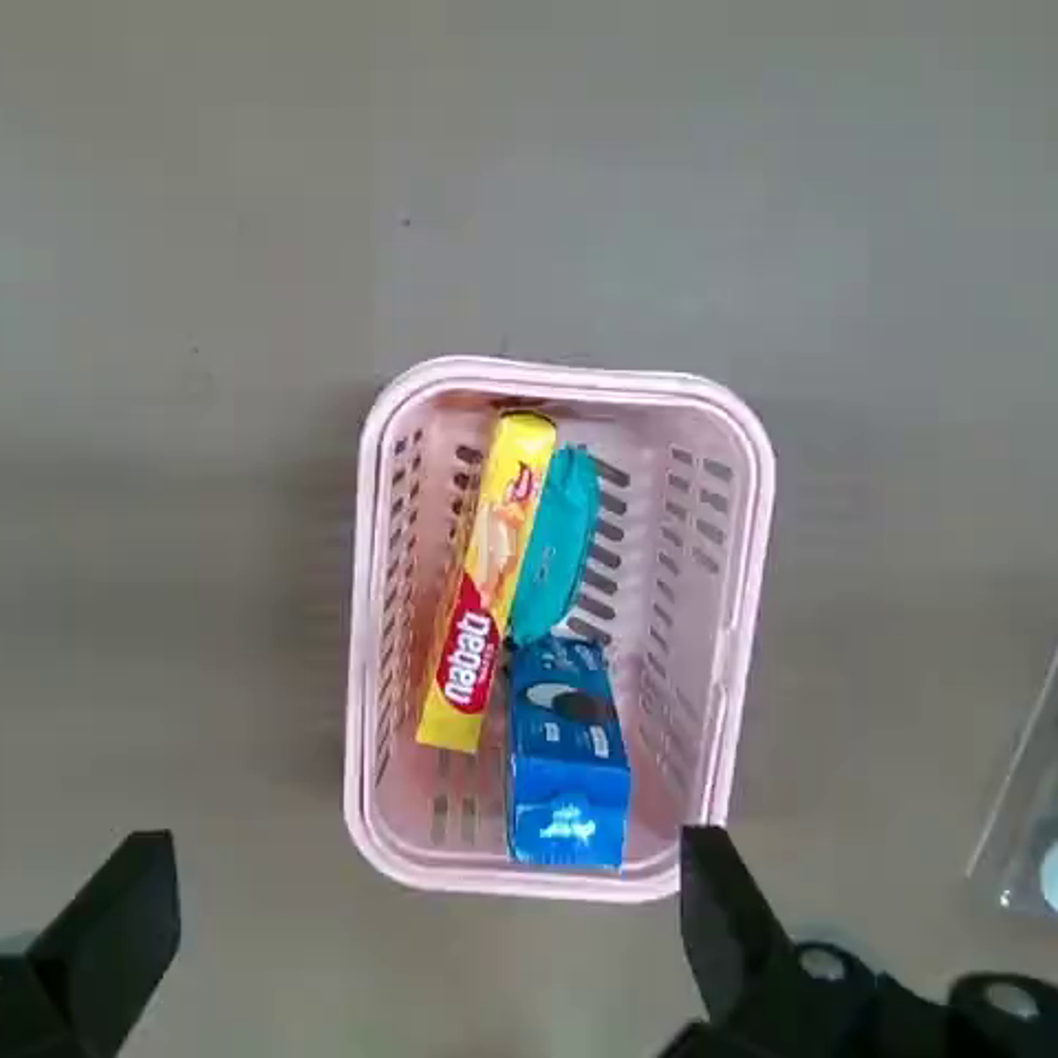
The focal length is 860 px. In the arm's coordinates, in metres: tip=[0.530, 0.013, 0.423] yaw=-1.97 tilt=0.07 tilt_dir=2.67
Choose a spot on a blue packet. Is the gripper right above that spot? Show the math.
Blue packet: pixel (563, 774)
Going straight down, the gripper lands at: (473, 526)
Gap right in the picture ≈ 0.043 m
Gap up in the picture ≈ -0.108 m
Picture right, in the arm's axes = (cos(yaw), sin(yaw)) = (cos(-1.97), sin(-1.97)) = (-0.389, -0.921)
Picture up, in the arm's axes = (-sin(yaw), cos(yaw)) = (0.921, -0.389)
Move = gap right * picture right + gap up * picture up = 0.043 * (-0.389, -0.921) + (-0.108) * (0.921, -0.389) = (-0.116, 0.002) m
New position = tip + move = (0.530, 0.013) + (-0.116, 0.002) = (0.414, 0.015) m
Length of the move = sqrt((-0.116)^2 + 0.002^2) = 0.116 m
Lined up (within 0.02 m)? 0.116 >= 0.02, so no
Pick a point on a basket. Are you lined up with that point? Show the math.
Basket: pixel (549, 380)
Going straight down, the gripper lands at: (473, 526)
Gap right in the picture ≈ 0.037 m
Gap up in the picture ≈ 0.080 m
Picture right, in the arm's axes = (cos(yaw), sin(yaw)) = (cos(-1.97), sin(-1.97)) = (-0.389, -0.921)
Picture up, in the arm's axes = (-sin(yaw), cos(yaw)) = (0.921, -0.389)
Move = gap right * picture right + gap up * picture up = 0.037 * (-0.389, -0.921) + 0.080 * (0.921, -0.389) = (0.059, -0.065) m
New position = tip + move = (0.530, 0.013) + (0.059, -0.065) = (0.589, -0.052) m
Length of the move = sqrt(0.059^2 + (-0.065)^2) = 0.088 m
Lined up (within 0.02 m)? 0.088 >= 0.02, so no
